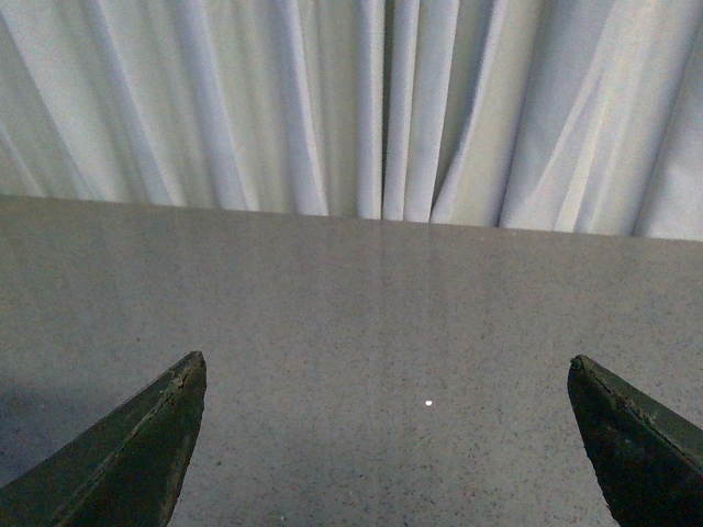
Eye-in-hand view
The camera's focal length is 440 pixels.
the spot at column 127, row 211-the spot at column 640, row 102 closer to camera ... the spot at column 640, row 102
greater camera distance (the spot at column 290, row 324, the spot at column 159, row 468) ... the spot at column 290, row 324
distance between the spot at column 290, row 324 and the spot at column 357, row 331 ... 7.5 cm
